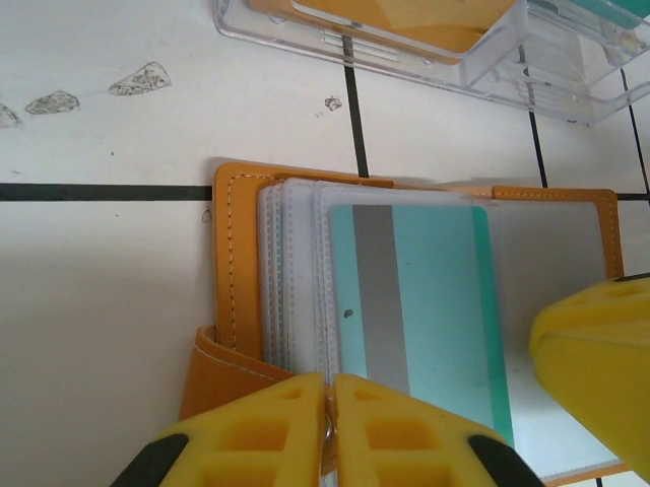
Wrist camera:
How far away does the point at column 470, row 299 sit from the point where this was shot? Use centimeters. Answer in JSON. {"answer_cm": 12.5}
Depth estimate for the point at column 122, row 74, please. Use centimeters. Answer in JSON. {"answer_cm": 9.9}
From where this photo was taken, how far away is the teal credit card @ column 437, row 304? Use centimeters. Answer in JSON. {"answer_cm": 12.0}
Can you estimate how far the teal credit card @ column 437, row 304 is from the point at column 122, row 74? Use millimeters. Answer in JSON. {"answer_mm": 106}
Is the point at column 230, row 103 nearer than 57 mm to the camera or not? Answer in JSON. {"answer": false}
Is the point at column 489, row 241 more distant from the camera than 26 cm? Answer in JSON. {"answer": false}
